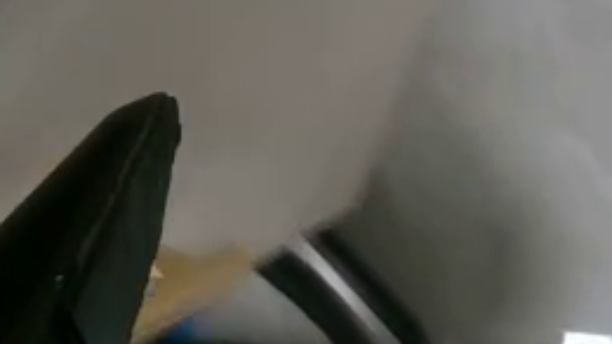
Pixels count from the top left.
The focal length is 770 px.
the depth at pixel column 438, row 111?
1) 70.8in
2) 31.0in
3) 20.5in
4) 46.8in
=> 2
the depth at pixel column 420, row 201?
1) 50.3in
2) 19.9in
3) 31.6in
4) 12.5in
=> 3
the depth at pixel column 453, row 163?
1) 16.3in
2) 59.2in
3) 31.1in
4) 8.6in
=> 3
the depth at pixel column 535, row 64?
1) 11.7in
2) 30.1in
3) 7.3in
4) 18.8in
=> 2
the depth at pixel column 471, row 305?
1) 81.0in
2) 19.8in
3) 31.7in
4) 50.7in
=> 3
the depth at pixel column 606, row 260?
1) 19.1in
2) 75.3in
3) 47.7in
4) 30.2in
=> 4
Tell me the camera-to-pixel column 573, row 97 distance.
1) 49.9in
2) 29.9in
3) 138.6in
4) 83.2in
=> 2
